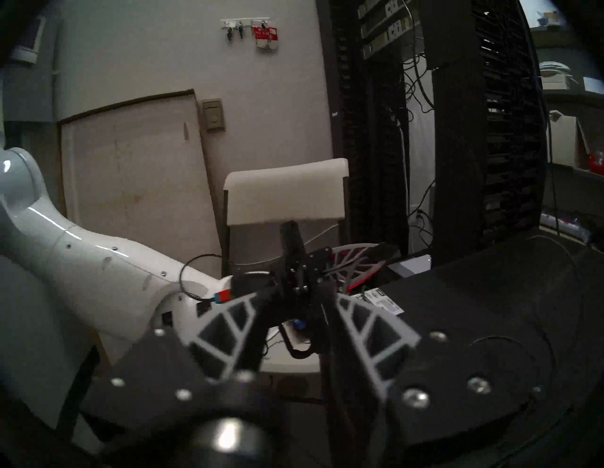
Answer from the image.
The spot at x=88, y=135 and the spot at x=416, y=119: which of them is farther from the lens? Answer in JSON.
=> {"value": "spot at x=416, y=119"}
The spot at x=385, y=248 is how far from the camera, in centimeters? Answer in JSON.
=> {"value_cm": 22.7}
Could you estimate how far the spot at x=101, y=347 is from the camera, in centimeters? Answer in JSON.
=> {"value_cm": 80.4}
